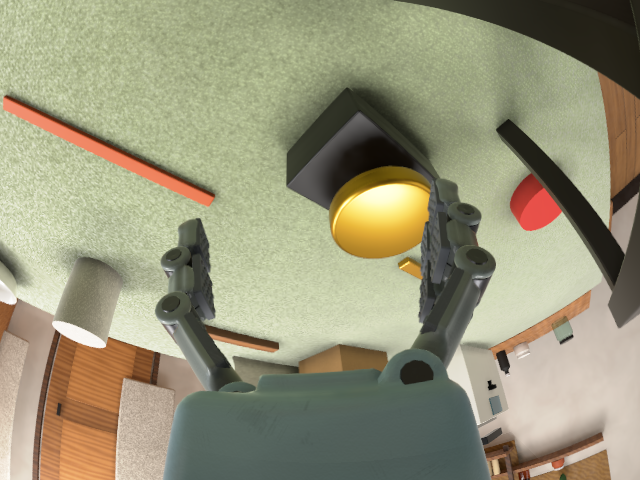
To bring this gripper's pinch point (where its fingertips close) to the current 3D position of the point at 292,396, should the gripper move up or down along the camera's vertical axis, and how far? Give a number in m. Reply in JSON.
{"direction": "down", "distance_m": 0.042}

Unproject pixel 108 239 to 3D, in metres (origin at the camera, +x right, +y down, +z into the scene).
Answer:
(-0.308, -0.001, 0.334)

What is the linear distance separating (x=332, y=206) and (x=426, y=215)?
7.4cm

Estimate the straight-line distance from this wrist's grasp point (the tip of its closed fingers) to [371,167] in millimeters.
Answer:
106

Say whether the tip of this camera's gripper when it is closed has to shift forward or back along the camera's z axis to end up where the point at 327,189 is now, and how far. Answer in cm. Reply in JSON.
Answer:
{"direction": "forward", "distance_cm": 9.6}

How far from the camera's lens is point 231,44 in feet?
0.601

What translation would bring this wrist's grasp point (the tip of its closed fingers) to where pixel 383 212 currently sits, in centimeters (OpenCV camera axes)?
(4.9, -1.1, 5.9)

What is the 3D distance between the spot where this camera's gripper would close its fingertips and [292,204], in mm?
184

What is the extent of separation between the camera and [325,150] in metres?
0.211

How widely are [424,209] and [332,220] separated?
71 millimetres

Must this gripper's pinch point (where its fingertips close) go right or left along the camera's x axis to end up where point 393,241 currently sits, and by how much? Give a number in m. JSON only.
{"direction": "right", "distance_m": 0.064}

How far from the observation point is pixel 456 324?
6.9 centimetres

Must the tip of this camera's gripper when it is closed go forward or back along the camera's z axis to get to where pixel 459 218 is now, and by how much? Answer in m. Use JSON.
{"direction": "back", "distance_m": 0.043}

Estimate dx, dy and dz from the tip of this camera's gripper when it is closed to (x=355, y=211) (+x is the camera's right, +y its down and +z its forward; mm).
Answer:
(28, -11, 56)

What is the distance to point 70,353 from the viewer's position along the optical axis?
1.782m

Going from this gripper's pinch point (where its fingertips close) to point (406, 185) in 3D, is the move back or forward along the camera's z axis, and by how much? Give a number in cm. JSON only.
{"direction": "forward", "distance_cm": 4.1}

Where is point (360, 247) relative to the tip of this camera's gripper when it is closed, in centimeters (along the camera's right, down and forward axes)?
(3.6, 1.5, 8.8)

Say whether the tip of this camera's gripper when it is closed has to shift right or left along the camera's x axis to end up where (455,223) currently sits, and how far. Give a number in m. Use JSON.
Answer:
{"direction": "right", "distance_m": 0.055}

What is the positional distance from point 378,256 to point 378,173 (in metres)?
0.083

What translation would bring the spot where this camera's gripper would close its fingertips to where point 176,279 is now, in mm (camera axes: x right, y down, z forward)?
(-56, 25, -40)
